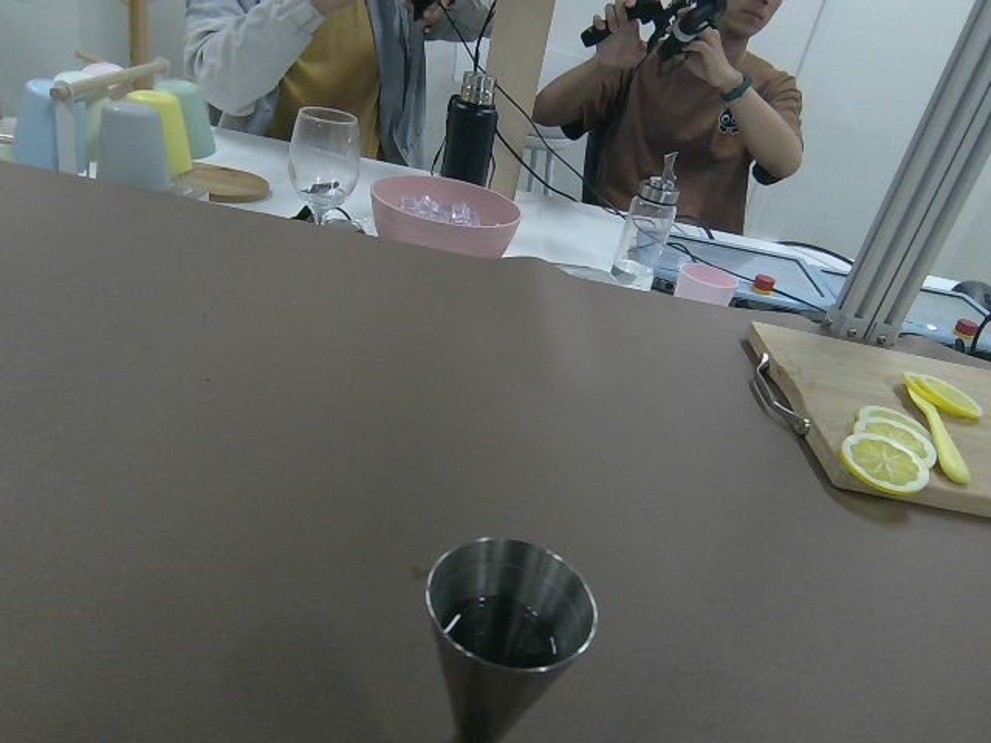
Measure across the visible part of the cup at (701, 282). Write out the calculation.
Real span ~ 7.1 cm
Edge pixels: (677, 277), (734, 289)
Span in the image = sqrt((734 - 677)**2 + (289 - 277)**2) = 58 px
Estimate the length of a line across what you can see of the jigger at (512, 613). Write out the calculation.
Real span ~ 4.7 cm
Edge pixels: (498, 539), (531, 704)
Span in the image = sqrt((531 - 498)**2 + (704 - 539)**2) = 168 px
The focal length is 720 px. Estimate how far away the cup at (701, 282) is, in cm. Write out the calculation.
Depth = focal length * real span / span in the image = 720 * 7.1 / 58 = 88.1 cm
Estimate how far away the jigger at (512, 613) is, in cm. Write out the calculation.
Depth = focal length * real span / span in the image = 720 * 4.7 / 168 = 20.1 cm
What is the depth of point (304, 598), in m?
0.329
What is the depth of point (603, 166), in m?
1.723
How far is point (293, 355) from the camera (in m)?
0.510
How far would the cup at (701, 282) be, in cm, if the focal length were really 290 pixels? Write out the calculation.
Depth = focal length * real span / span in the image = 290 * 7.1 / 58 = 35.5 cm
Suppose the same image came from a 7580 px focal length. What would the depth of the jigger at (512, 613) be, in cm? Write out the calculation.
Depth = focal length * real span / span in the image = 7580 * 4.7 / 168 = 212.1 cm
